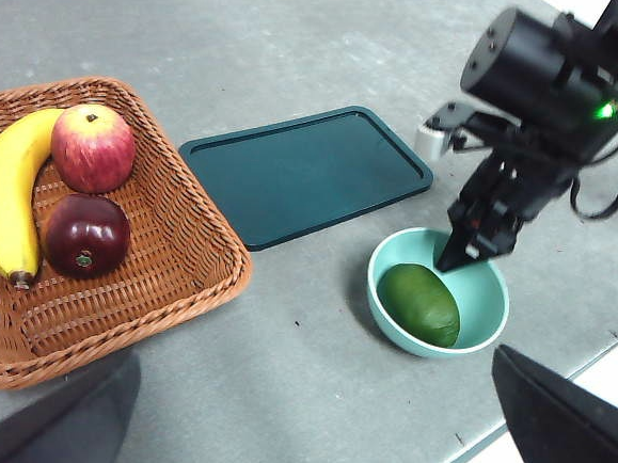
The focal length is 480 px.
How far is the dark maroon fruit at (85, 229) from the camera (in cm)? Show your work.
Real span: about 6.5 cm
Edge pixels: (85, 195), (85, 278)
Span in the image = 278 - 195 = 83 px
Depth = focal length * real span / span in the image = 480 * 6.5 / 83 = 37.6 cm
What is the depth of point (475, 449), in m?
0.380
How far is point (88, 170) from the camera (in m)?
0.423
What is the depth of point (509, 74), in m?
0.326
